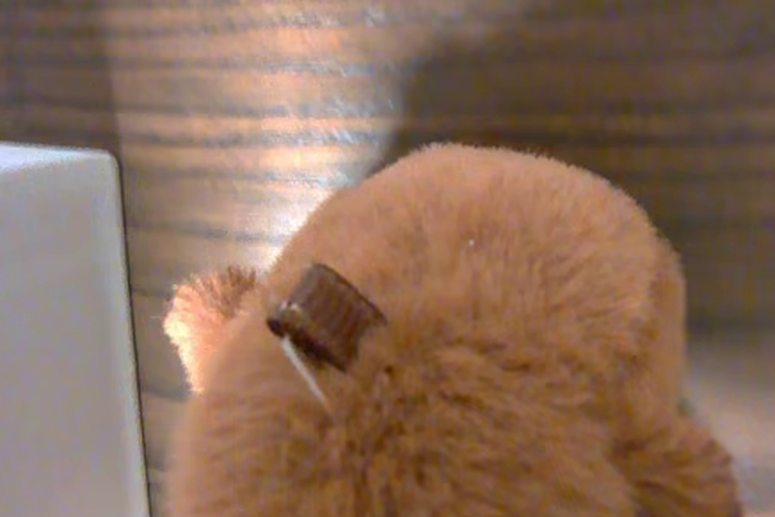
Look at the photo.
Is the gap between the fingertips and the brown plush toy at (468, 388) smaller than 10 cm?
yep
